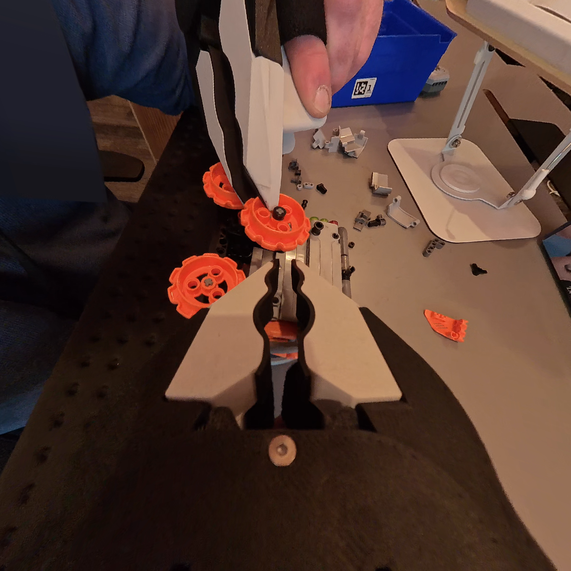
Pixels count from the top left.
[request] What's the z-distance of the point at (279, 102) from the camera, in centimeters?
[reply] About 11.6 cm
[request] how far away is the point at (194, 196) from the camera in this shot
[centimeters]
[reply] About 29.9 cm
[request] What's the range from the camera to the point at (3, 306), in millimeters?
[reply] About 198 mm
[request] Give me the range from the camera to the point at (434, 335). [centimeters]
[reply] About 25.5 cm
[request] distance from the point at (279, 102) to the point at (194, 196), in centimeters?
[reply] About 21.5 cm
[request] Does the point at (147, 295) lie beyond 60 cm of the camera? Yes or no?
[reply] No
